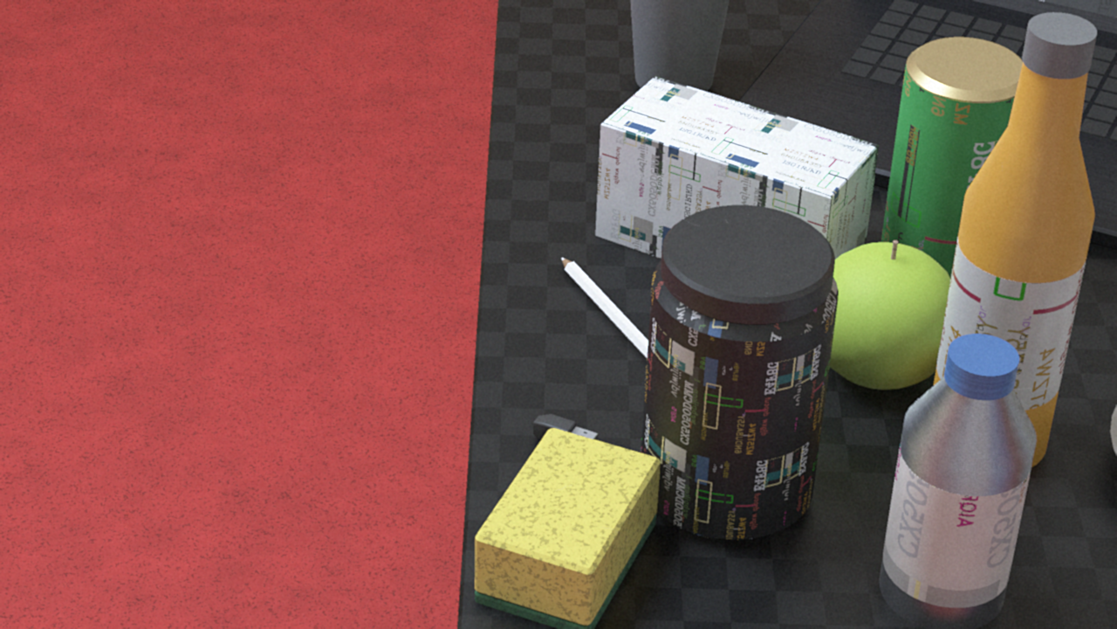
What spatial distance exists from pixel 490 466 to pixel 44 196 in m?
1.912

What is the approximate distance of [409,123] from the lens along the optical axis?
303.1 cm

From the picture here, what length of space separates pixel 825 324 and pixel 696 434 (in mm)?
78

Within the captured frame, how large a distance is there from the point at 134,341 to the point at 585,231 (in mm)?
1466

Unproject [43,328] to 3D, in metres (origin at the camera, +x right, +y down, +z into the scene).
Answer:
(-0.620, 0.016, 2.619)

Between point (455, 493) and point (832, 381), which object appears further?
point (455, 493)

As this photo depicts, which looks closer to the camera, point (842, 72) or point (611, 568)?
point (611, 568)

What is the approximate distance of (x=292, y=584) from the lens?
2270mm

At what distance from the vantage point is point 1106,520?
1.046m

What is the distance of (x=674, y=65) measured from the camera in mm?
1343

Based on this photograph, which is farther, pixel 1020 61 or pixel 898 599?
pixel 1020 61

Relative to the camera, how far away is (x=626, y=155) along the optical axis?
1191 millimetres

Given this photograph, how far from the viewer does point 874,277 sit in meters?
1.087

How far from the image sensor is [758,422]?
978 mm

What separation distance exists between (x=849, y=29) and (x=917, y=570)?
0.539 metres

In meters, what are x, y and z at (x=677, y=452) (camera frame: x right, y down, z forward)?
(0.055, 0.063, 1.001)

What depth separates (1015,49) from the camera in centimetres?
139.8
